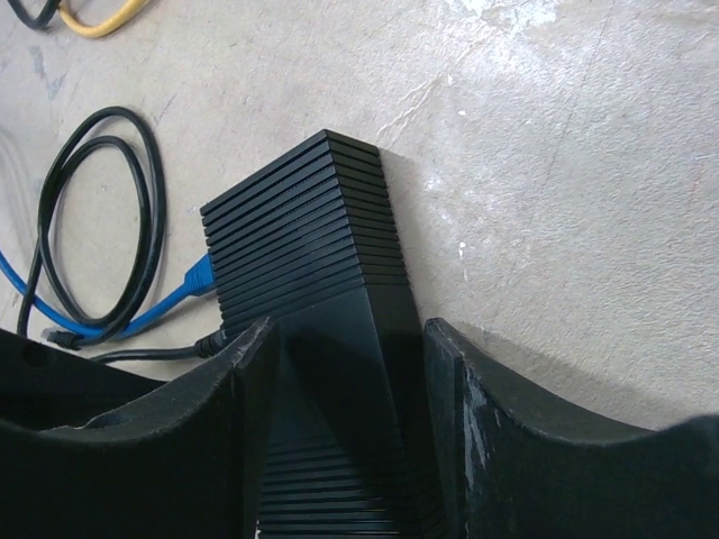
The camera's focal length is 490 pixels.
Which of point (642, 246) or point (498, 268) is the shorter distance from the camera?
Answer: point (642, 246)
Depth estimate for point (271, 483), please.
Answer: 0.15 meters
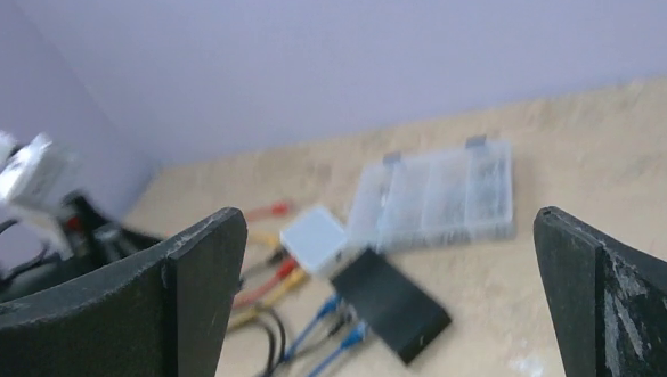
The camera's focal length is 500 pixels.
Which of point (544, 263) or point (1, 0) is the shorter distance from the camera?
Answer: point (544, 263)
Depth estimate for point (63, 368), please.
Answer: 0.07 meters
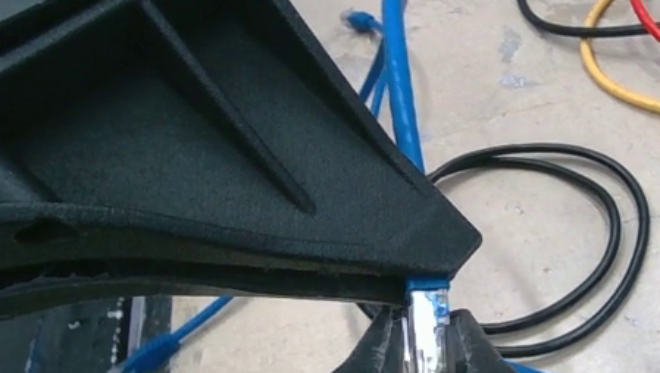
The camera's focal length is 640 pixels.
Which of point (638, 99) or point (144, 194) is the shorter distance from the camera?
Answer: point (144, 194)
Depth estimate for point (197, 132), please.
Answer: 0.13 meters
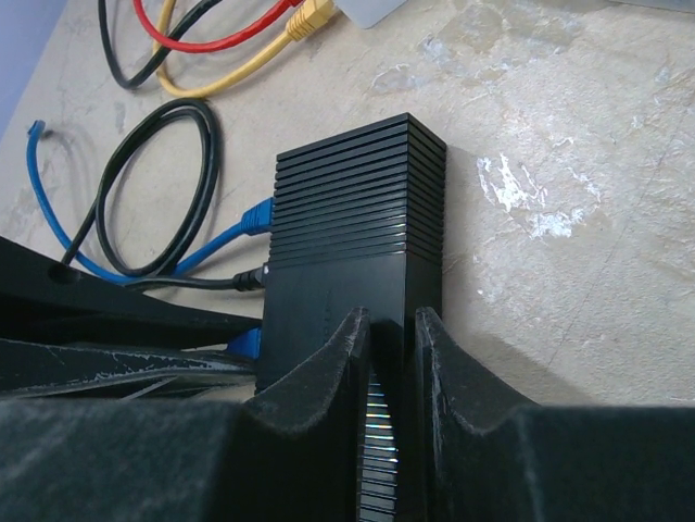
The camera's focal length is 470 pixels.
Which of point (89, 49) or point (114, 209) is the shorter distance from the camera?
Answer: point (114, 209)
Depth estimate for point (280, 364), please.
Answer: 0.18 meters
